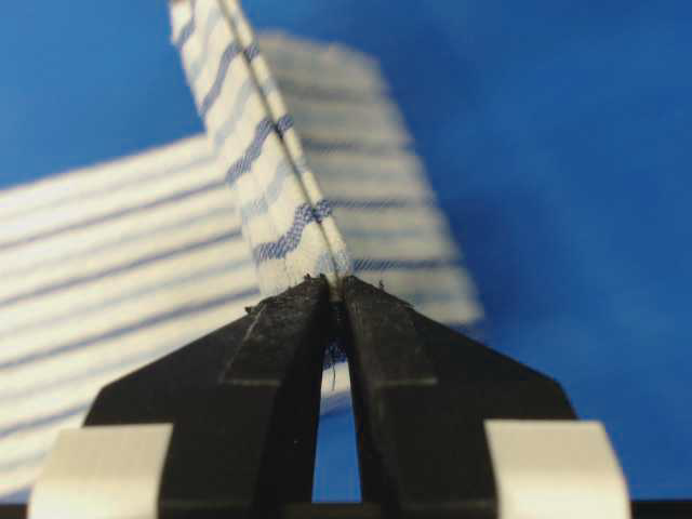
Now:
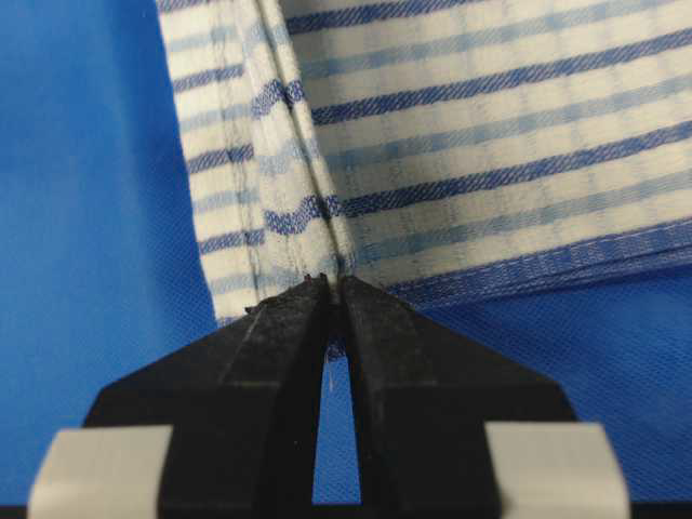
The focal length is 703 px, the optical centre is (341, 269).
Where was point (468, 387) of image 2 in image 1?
on the gripper
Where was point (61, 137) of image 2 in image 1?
out of view
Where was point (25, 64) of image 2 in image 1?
out of view
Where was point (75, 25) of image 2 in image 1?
out of view
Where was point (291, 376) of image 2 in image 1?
on the gripper
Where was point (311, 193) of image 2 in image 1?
moved
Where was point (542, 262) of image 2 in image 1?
hidden
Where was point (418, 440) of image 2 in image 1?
on the gripper
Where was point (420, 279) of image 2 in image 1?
hidden
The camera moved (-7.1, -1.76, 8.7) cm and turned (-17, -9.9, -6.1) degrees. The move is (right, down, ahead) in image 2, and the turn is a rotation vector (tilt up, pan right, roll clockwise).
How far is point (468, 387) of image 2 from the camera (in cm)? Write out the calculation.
Same point in image 1: it moves with the camera, so can't triangulate
Estimated depth ≈ 8.8 cm
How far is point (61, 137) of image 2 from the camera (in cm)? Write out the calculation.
Same point in image 1: out of view, so can't triangulate
Estimated depth ≈ 22.9 cm
